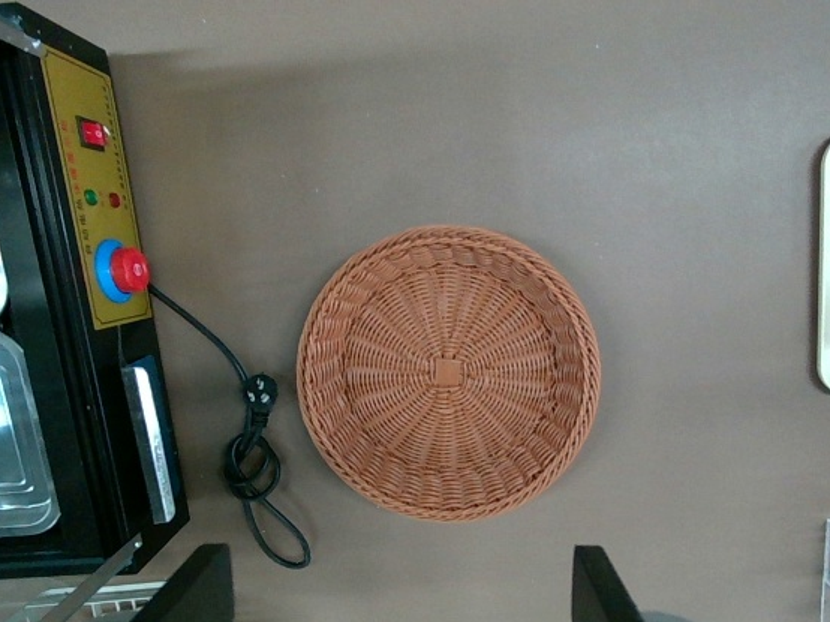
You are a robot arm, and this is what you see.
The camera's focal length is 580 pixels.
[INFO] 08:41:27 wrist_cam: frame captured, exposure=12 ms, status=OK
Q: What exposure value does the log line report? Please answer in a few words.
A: 12 ms
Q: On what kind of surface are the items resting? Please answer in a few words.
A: A plain greyish-brown surface
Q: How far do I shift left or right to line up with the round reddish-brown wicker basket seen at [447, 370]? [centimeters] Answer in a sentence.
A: The left/right displacement of the round reddish-brown wicker basket seen at [447, 370] relative to the tool tip is 1.1 cm right.
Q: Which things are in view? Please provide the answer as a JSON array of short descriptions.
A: ["round woven wicker basket", "black appliance with a gold control panel", "black power cord with plug", "clear plastic container", "white object at the right edge", "two dark gripper fingers"]
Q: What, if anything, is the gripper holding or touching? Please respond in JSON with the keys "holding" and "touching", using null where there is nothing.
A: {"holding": null, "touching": null}
